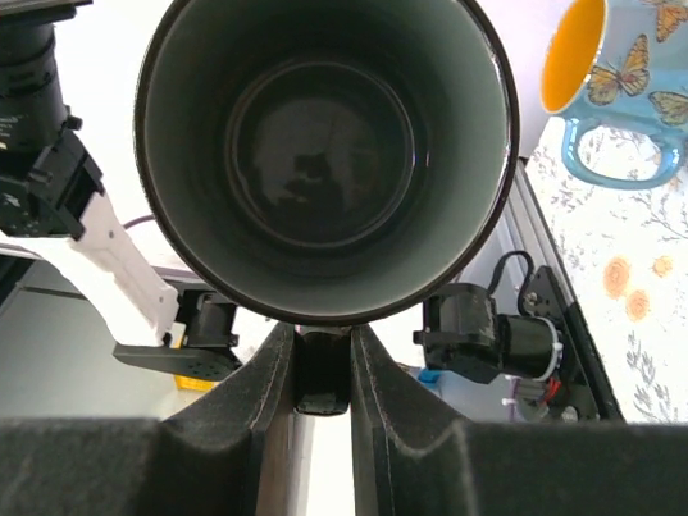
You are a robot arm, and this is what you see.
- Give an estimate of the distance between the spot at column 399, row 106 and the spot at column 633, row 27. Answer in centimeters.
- 25 centimeters.
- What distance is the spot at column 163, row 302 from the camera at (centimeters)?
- 51 centimeters.
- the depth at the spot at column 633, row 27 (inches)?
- 12 inches.
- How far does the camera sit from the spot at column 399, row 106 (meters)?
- 0.15 meters.
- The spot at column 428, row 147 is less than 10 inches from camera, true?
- Yes.
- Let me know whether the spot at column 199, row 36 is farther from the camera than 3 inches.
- Yes.
